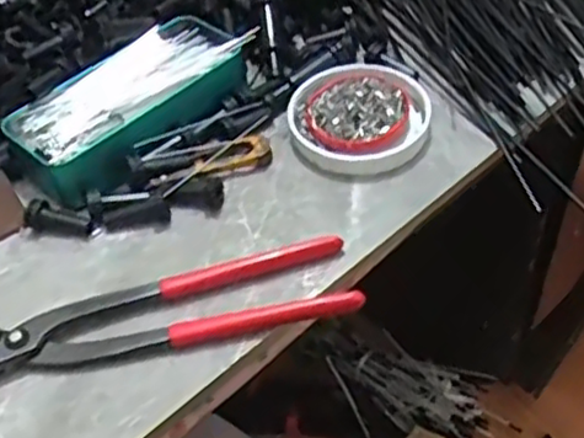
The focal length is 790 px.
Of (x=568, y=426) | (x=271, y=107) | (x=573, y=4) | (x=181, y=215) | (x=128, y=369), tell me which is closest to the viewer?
(x=128, y=369)

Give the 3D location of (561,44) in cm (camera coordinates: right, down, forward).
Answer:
(19.0, -12.3, 54.9)

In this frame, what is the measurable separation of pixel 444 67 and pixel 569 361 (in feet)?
2.959

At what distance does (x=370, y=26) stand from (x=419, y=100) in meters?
0.096

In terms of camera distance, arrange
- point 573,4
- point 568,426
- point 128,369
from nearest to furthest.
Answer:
point 128,369 < point 573,4 < point 568,426

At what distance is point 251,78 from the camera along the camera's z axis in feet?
1.859

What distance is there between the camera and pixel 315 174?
0.488 meters

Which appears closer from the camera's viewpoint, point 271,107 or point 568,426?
point 271,107

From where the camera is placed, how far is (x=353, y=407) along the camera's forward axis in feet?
4.033

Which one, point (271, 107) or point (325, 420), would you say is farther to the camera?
point (325, 420)

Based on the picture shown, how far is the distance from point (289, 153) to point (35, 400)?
0.693 ft

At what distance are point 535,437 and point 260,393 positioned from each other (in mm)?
439

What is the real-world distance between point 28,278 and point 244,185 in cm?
13.6

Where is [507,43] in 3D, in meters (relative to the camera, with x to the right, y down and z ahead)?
(0.150, -0.122, 0.542)

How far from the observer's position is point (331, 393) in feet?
4.074

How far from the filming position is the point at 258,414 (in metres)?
1.292

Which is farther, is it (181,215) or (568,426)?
(568,426)

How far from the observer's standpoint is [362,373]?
4.106 feet

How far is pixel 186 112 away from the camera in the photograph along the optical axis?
0.499 metres

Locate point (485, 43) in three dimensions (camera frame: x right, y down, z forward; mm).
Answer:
(134, -122, 544)

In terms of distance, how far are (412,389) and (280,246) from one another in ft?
2.718

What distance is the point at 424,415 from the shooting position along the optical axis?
3.935 feet

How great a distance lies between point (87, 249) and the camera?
46.3 cm
